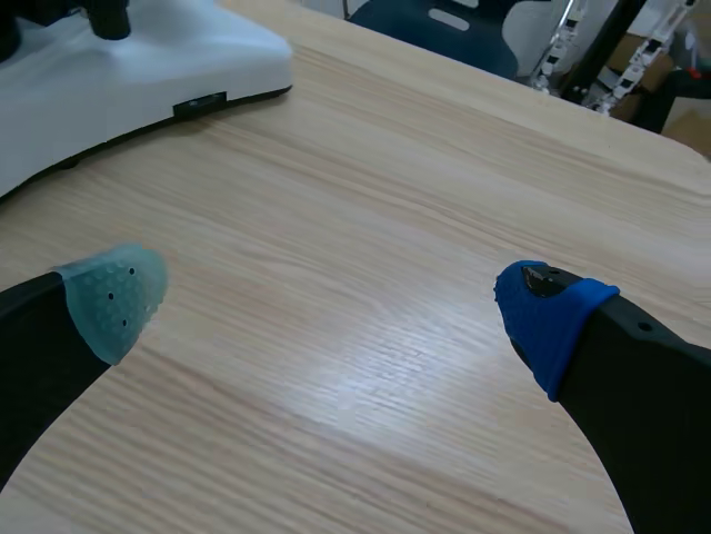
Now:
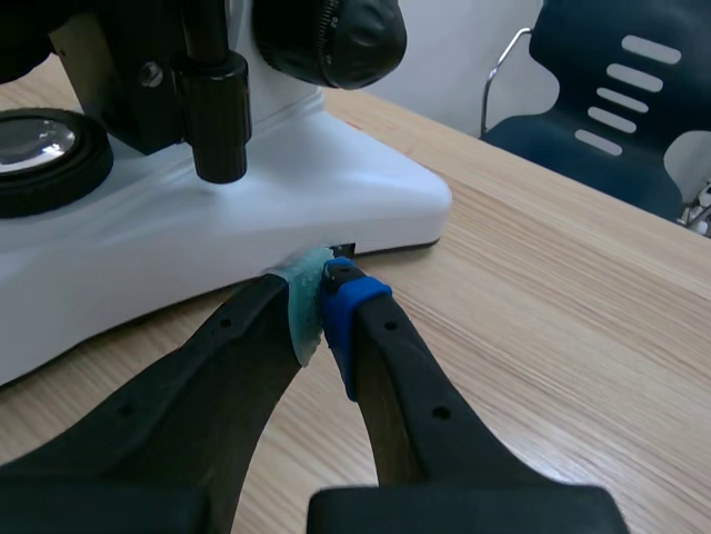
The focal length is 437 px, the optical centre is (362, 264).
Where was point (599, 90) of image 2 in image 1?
out of view
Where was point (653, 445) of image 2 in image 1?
[437, 194]
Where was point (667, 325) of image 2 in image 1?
[453, 129]
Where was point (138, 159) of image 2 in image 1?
[41, 30]
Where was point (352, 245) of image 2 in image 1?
[224, 93]
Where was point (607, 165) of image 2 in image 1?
[458, 39]
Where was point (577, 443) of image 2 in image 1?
[390, 198]
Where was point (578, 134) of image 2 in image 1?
[431, 12]
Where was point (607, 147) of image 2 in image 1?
[456, 23]
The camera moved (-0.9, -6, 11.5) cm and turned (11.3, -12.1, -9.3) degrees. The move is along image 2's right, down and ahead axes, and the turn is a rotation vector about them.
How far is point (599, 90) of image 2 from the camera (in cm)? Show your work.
In image 1: out of view, so can't triangulate
Depth ≈ 92.3 cm
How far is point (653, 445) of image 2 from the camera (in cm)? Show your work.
In image 1: (437, 194)
Lens distortion: small
Corrected for the turn = (437, 194) rotated by (-11.3, 12.1, 9.3) degrees = (540, 301)
Disparity in y = 301 − 445 = -144 px
Pixels from centre = 301 − 264 = 37 px
Depth = (focal length × move down − pixels from centre × move ahead) ÷ disparity = (437 × (-6) − 37 × 11.5) ÷ (-144) = (-2622 − 425.5) ÷ (-144) = -3047.5 ÷ (-144) = 21.2 cm
